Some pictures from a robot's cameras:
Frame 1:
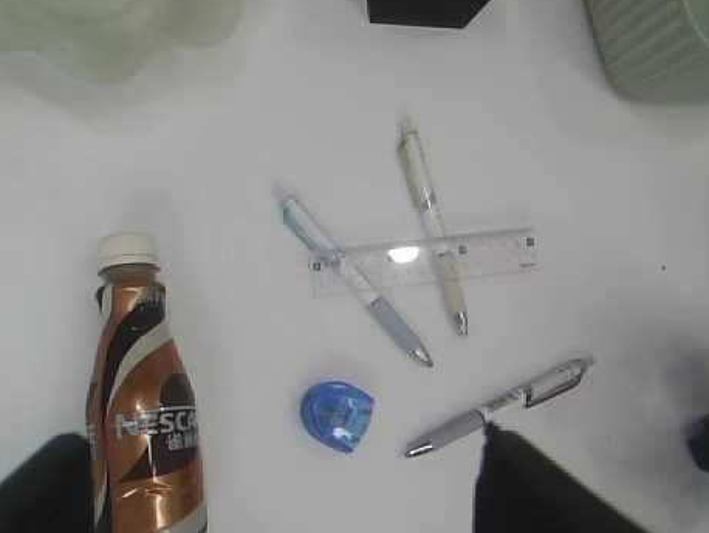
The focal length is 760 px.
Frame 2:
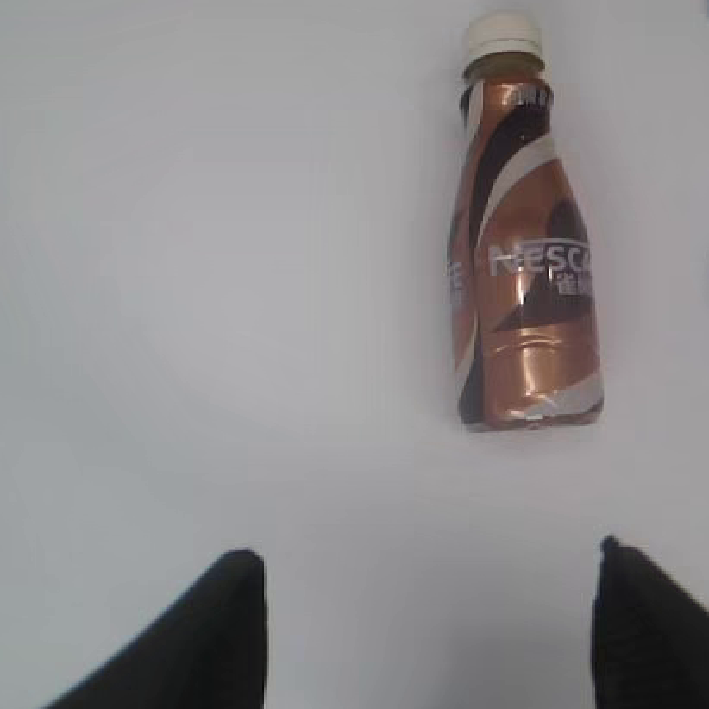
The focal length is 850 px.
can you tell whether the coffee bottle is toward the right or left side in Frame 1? left
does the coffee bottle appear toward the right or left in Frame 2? right
